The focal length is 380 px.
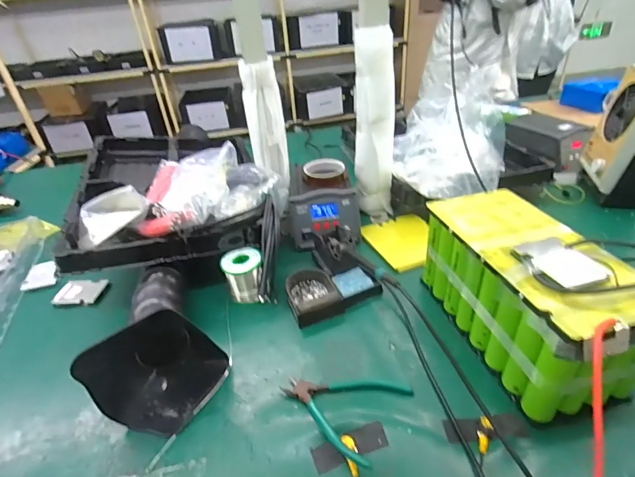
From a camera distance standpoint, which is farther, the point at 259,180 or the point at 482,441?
the point at 259,180

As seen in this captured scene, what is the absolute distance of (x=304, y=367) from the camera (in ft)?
1.69

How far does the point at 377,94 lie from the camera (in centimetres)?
68.2

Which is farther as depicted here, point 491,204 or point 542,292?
point 491,204

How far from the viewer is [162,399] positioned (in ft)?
1.60

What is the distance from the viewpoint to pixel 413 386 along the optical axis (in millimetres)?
466

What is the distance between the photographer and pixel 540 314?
0.37m

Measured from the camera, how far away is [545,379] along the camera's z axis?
1.283ft

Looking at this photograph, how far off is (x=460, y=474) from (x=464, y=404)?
0.257ft

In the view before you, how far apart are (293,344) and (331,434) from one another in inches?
6.35

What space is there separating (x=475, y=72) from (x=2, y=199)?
166.2 cm

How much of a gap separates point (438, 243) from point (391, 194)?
28.0cm

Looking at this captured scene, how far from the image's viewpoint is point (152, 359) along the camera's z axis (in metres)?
0.49

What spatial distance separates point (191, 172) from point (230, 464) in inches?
16.45

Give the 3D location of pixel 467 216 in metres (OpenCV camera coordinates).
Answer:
(0.217, -0.032, 0.543)

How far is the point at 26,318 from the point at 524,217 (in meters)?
0.82

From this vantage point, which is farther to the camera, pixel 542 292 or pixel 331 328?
pixel 331 328

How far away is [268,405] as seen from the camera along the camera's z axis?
1.546 feet

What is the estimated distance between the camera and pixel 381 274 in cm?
48.0

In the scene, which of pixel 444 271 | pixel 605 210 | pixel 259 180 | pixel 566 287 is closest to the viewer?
pixel 566 287

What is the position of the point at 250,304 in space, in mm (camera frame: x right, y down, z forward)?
(-111, 109, 625)

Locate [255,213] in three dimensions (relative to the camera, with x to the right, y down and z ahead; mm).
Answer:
(-108, -43, 650)

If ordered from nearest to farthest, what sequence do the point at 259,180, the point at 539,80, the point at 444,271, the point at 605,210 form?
the point at 444,271, the point at 259,180, the point at 605,210, the point at 539,80
